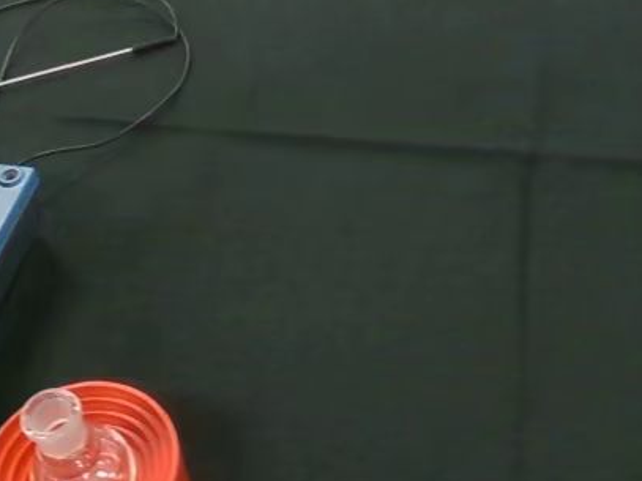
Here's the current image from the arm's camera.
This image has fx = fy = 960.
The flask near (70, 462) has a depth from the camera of 16.8 inches.
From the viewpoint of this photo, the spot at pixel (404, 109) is 27.5 inches away.
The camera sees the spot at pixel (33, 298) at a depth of 23.0 inches.
